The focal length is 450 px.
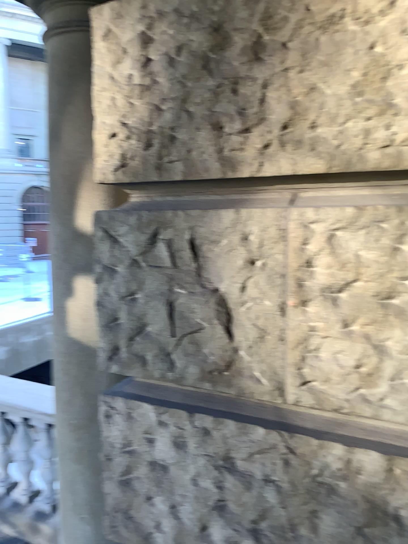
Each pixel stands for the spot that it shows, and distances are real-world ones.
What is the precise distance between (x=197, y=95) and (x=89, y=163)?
76 centimetres

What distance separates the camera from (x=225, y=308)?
1067mm

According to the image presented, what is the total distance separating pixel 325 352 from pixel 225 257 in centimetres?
31

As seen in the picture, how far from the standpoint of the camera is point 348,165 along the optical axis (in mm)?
915

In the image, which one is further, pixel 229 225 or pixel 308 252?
pixel 229 225

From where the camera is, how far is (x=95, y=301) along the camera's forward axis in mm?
1234

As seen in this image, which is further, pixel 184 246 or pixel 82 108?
pixel 82 108

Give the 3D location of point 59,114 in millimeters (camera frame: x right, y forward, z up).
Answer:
(-549, 1722, 578)

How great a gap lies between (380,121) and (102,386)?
1378 millimetres

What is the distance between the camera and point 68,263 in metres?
1.77

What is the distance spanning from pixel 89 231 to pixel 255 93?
93 cm

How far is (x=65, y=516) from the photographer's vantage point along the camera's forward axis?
1.89 metres

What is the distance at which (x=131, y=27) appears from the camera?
43.4 inches

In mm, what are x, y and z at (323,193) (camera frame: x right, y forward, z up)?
(261, 980, 158)

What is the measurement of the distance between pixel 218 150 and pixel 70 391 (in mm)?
1229

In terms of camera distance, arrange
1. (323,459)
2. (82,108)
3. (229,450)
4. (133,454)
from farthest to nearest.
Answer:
(82,108) → (133,454) → (229,450) → (323,459)

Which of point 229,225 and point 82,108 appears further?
point 82,108

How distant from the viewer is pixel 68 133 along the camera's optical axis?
1716 millimetres

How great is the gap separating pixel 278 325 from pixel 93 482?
1.27 meters

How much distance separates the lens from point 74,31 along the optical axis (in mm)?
1652

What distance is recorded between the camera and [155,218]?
3.68ft

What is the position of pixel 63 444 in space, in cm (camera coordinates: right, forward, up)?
(-57, 184, -73)

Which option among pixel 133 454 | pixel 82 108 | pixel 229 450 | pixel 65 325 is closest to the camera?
pixel 229 450
